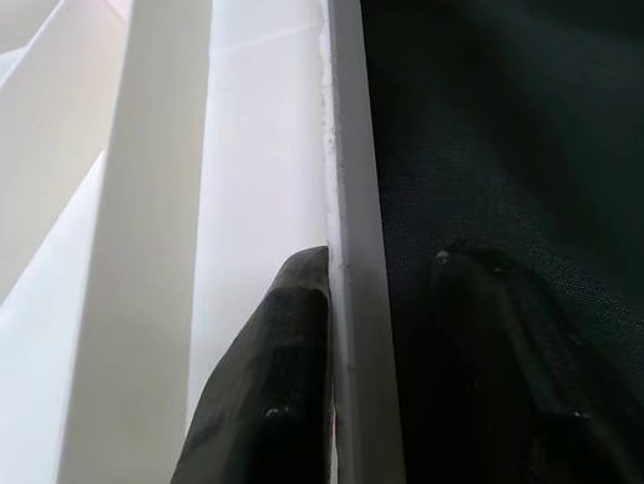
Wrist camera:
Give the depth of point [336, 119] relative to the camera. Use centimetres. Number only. 8.8
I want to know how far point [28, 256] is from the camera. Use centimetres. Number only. 17.2
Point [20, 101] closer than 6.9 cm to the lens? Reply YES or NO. NO
